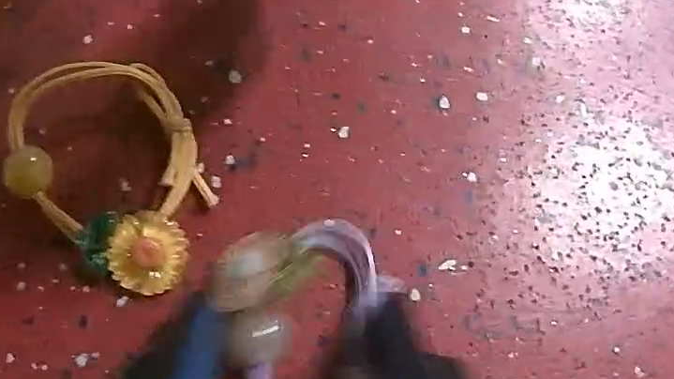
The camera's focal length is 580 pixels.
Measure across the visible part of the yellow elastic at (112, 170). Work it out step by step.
True size: about 4.4 cm
Edge pixels: (58, 229), (178, 101)
Size in the image = sqrt((178 - 58)^2 + (229 - 101)^2) = 175 px
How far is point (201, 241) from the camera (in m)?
0.136
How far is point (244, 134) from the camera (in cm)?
14.8
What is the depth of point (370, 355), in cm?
11.6
